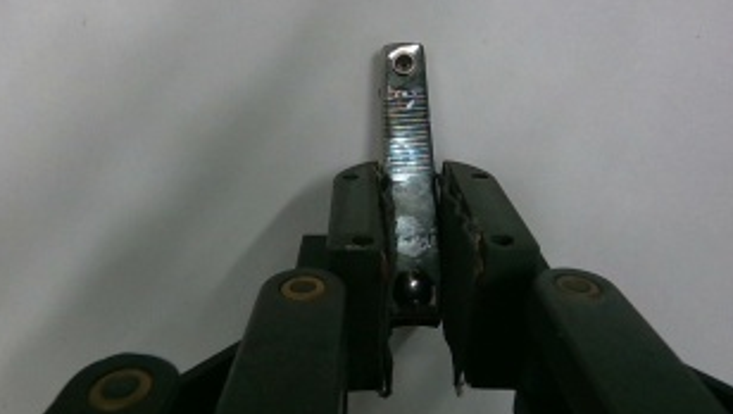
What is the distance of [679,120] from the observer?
113 mm

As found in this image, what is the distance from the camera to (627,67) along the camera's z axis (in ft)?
0.373

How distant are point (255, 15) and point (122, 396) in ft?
0.276

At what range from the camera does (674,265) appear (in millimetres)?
112

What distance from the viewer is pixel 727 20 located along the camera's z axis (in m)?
0.114

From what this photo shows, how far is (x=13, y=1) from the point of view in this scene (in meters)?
0.112

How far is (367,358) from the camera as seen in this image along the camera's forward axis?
7.8cm

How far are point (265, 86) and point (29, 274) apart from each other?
0.213 feet

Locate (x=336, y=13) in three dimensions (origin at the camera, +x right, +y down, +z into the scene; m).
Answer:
(-0.007, -0.043, 0.113)

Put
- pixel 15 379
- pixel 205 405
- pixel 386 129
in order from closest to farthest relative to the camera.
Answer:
pixel 205 405 → pixel 386 129 → pixel 15 379

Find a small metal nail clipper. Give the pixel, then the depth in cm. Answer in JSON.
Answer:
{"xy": [405, 129], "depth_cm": 8.9}

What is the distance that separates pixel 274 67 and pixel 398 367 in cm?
7.0

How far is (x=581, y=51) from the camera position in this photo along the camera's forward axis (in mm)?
114

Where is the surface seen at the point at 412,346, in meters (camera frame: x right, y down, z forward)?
(0.010, 0.029, 0.110)

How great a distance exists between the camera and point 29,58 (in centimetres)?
11.2

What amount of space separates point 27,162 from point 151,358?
0.074 m

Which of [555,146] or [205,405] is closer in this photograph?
[205,405]

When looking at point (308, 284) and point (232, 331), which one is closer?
point (308, 284)
